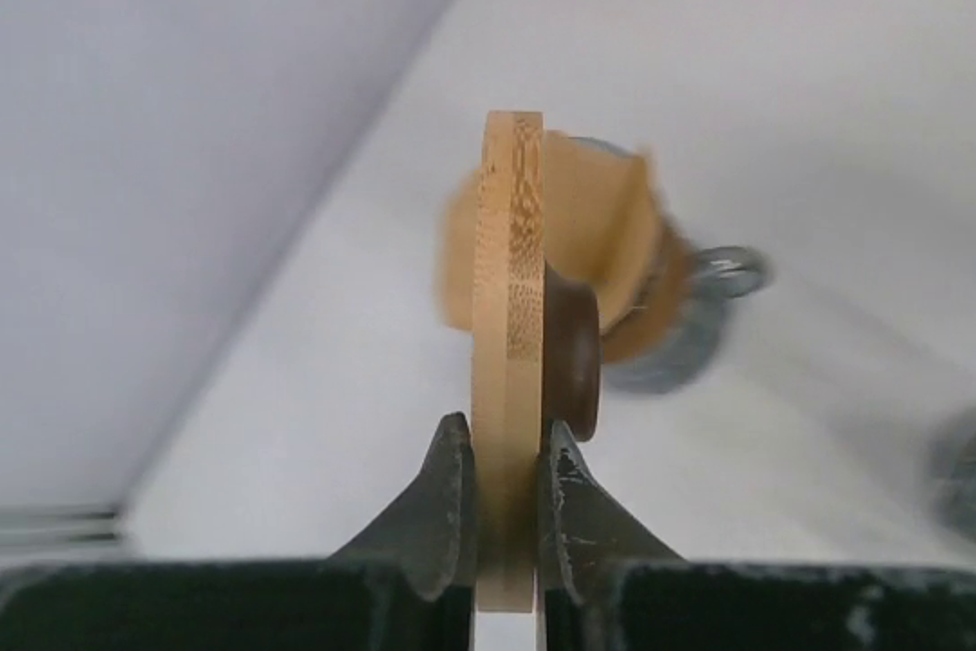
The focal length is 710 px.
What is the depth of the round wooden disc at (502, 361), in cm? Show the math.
True span ≈ 1.2 cm
Opposite edges: (473, 361), (542, 362)
Apparent span = √((542 - 473)² + (362 - 361)²) = 69 px
Depth = focal length × true span / apparent span = 710 × 1.2 / 69 = 12.3 cm
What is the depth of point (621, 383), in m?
0.483
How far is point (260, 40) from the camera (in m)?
0.525
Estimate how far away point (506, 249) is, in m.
0.122
